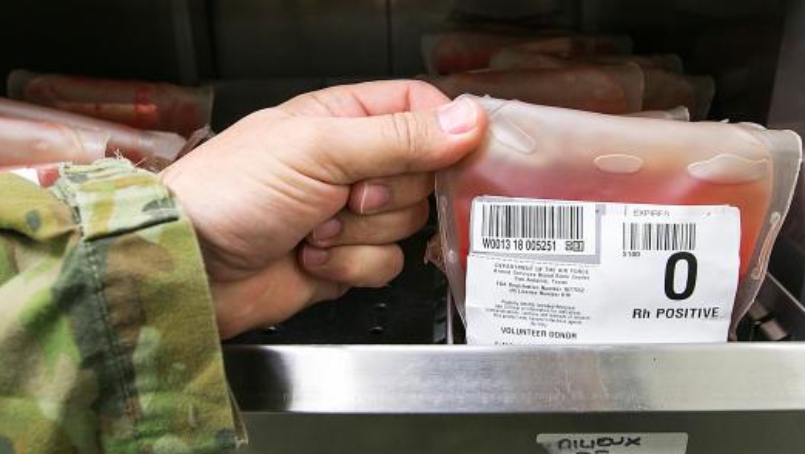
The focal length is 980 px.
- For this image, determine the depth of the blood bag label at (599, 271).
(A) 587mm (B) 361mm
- B
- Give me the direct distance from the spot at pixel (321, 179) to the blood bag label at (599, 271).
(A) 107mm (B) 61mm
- A
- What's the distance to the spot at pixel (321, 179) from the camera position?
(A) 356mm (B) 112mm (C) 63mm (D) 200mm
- A
